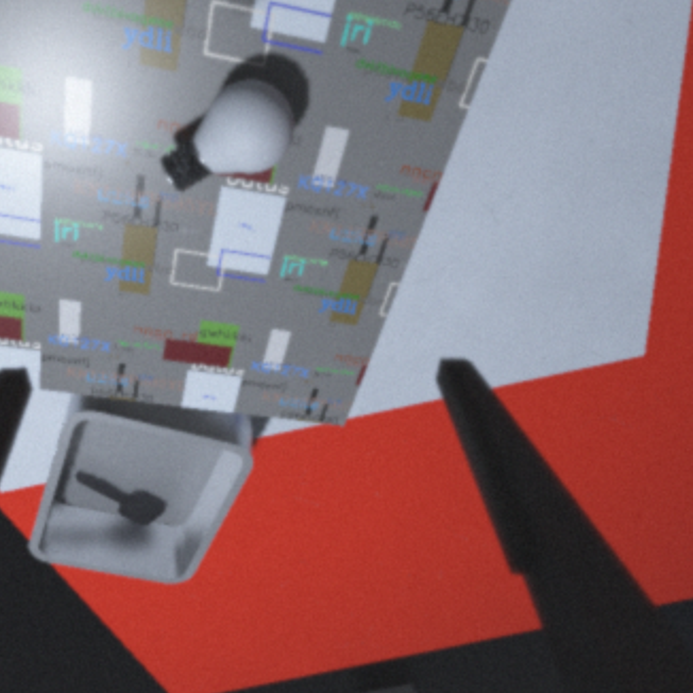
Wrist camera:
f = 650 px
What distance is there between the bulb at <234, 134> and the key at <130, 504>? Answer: 22.3 cm
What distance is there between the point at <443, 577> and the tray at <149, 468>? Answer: 20.4 cm
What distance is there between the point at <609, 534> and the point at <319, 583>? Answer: 17.3 cm
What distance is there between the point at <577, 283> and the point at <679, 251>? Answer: 4.2 cm
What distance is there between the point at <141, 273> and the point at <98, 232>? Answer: 2.0 cm
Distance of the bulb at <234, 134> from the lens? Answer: 16.8 cm
